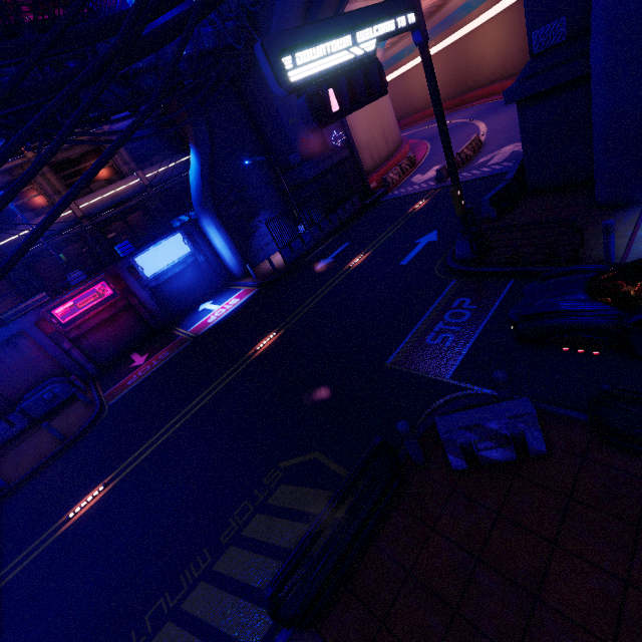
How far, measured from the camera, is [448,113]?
46.8 meters

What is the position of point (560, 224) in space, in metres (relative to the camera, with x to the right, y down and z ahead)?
(7.67, -3.11, 10.30)

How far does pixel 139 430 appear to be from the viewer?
38.7 feet

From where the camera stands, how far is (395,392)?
784 centimetres

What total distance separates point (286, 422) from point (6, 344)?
17.2 meters

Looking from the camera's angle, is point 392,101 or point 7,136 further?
point 392,101

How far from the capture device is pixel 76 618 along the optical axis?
6.67 metres

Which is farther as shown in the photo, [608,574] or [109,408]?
[109,408]

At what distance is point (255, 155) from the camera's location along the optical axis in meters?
22.1

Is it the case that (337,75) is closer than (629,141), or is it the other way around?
(337,75)

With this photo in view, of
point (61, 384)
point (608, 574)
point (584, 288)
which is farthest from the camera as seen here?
point (61, 384)

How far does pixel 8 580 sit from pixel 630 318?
1534 centimetres

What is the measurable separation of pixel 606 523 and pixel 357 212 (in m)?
21.5

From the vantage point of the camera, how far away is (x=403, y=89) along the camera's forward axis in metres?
54.4

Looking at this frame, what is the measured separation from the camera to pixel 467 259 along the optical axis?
11.0m

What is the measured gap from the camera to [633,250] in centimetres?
794

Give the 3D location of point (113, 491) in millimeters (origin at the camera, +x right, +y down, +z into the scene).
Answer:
(-6186, 5078, 9586)

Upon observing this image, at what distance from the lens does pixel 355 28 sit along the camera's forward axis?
6777mm

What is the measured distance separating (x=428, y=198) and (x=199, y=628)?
20.3m

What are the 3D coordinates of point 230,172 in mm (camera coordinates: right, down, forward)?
(-5970, -9796, 21109)

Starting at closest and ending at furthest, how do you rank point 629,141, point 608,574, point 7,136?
point 608,574 → point 629,141 → point 7,136

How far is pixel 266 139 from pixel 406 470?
22690 mm

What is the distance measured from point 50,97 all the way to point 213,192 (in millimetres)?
20375
